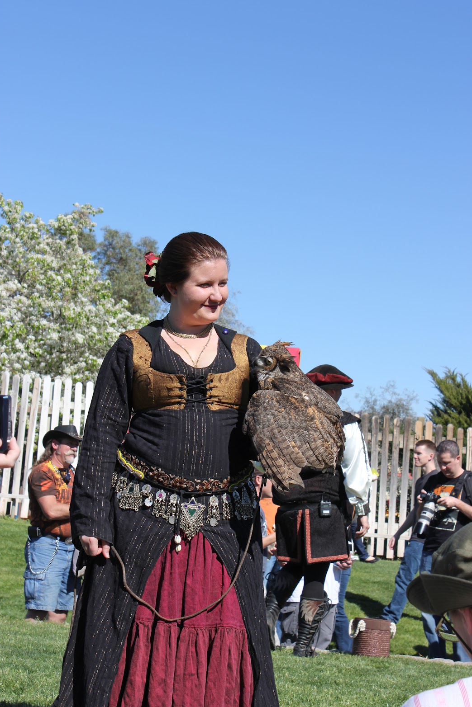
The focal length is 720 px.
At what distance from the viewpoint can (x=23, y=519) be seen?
469 inches

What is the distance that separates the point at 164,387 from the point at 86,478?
47cm

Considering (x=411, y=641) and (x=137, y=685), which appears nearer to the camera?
(x=137, y=685)

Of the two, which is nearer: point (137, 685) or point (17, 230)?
point (137, 685)

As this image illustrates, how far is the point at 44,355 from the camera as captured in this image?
689 inches

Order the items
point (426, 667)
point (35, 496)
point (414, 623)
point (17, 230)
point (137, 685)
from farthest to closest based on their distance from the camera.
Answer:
point (17, 230) → point (414, 623) → point (35, 496) → point (426, 667) → point (137, 685)

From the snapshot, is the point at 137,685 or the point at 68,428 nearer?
the point at 137,685

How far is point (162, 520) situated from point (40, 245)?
17.1m

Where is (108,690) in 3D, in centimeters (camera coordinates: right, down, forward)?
(-46, 122, 260)

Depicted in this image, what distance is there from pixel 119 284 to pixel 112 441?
101ft

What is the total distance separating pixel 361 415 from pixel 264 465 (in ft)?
33.8

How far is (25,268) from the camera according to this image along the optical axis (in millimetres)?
18873

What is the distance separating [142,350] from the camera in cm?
293

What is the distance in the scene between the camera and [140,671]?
2601 mm

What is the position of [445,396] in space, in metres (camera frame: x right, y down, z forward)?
(5.99, 1.23, 20.46)

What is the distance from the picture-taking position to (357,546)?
1026 centimetres

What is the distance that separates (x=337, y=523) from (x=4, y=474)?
8.52 metres

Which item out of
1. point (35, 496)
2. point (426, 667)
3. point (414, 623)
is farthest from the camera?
point (414, 623)

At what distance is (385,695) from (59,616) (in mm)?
4042

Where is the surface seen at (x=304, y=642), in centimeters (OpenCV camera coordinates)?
(49, 209, 518)

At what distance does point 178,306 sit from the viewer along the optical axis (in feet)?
9.90

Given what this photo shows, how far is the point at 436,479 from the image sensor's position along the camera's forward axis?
300 inches

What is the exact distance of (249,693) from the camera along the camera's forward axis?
2.61 m
